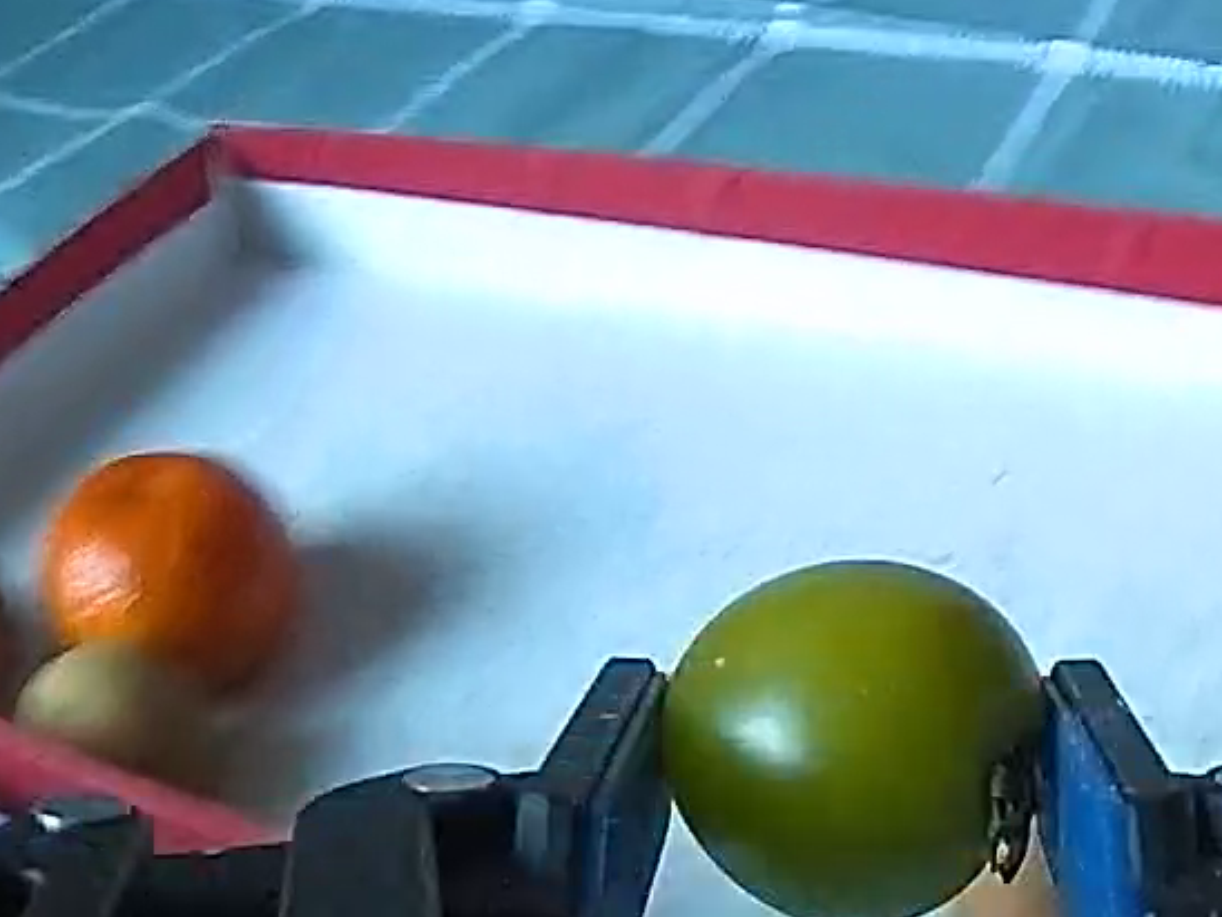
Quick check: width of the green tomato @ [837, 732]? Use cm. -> 2.8 cm.
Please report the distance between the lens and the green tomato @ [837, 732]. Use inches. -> 5.0 in.
